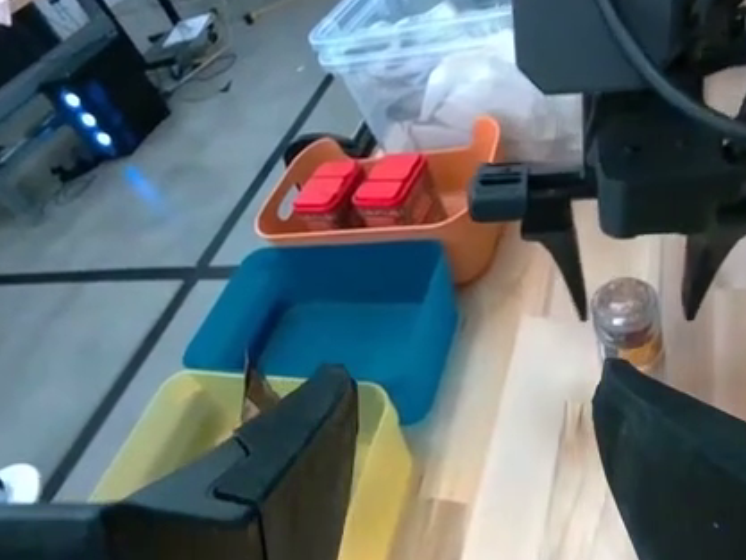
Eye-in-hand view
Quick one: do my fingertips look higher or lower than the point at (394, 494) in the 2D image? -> higher
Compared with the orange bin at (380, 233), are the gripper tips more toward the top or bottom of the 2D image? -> bottom
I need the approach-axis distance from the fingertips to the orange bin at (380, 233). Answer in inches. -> ~13.7 in
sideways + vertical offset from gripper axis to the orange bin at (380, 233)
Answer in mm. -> left 43 mm, down 60 mm
